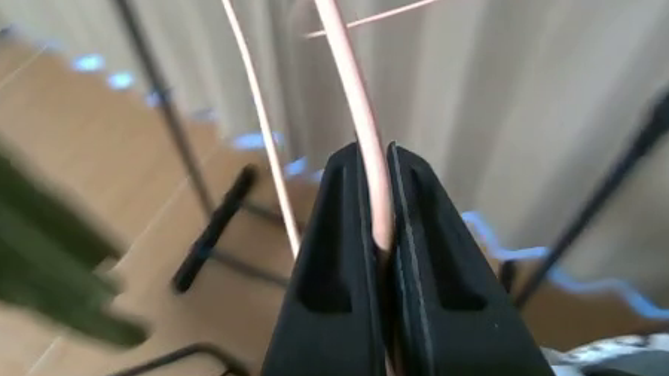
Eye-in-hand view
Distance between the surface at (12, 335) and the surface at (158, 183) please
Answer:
487 mm
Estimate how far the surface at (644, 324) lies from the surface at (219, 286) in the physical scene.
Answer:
991 mm
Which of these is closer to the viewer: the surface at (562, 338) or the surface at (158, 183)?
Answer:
the surface at (562, 338)
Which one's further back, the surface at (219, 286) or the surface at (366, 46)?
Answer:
the surface at (219, 286)
